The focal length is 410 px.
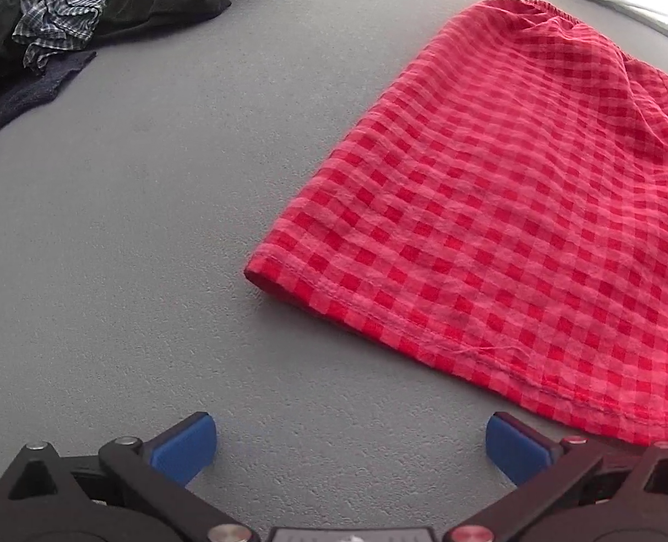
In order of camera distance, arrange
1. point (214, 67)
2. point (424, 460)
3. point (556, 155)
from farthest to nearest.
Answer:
point (214, 67)
point (556, 155)
point (424, 460)

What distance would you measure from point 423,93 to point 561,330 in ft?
0.533

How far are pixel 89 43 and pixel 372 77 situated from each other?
1.061 ft

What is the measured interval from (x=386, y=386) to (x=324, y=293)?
4.5cm

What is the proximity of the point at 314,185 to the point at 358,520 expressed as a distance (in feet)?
0.473

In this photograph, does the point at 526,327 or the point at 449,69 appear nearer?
the point at 526,327

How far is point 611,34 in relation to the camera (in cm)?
33.9

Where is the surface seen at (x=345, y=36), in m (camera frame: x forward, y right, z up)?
(0.296, 0.007, 0.191)

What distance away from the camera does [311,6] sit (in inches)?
13.14

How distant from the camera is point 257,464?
0.141 metres

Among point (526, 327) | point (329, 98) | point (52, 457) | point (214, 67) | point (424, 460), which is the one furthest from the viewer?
point (214, 67)

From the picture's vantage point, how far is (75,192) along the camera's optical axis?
0.731 ft

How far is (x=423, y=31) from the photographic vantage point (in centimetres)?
30.2

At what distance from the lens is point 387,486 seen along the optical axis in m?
0.135

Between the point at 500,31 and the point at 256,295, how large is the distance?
0.997ft

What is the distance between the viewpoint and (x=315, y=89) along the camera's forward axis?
0.256 m

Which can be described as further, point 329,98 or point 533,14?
point 533,14

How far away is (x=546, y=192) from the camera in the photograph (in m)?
0.200

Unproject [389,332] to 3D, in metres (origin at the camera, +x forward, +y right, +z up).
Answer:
(0.161, 0.022, -0.024)

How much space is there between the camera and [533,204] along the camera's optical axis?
19.6 centimetres

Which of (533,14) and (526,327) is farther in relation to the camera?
(533,14)

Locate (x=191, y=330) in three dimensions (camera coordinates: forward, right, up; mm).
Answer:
(171, -62, -25)

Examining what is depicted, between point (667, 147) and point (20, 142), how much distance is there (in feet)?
1.663
